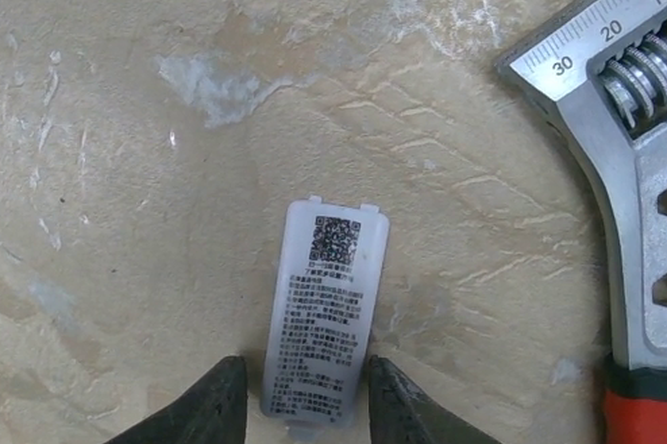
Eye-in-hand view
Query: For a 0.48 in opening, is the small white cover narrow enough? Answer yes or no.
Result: no
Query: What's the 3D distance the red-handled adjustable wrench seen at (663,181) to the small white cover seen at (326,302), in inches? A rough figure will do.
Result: Roughly 3 in.
